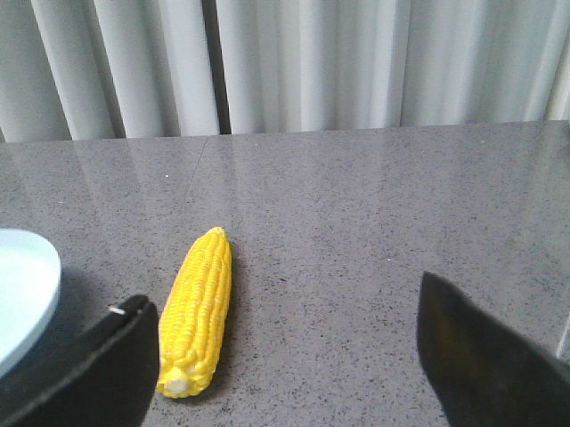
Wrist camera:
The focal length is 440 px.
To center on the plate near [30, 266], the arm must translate left.
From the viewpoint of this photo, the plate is 41.1 centimeters away.
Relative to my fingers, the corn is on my left.
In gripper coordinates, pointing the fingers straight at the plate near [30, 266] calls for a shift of 23.9 centimeters to the left and 12.8 centimeters down.
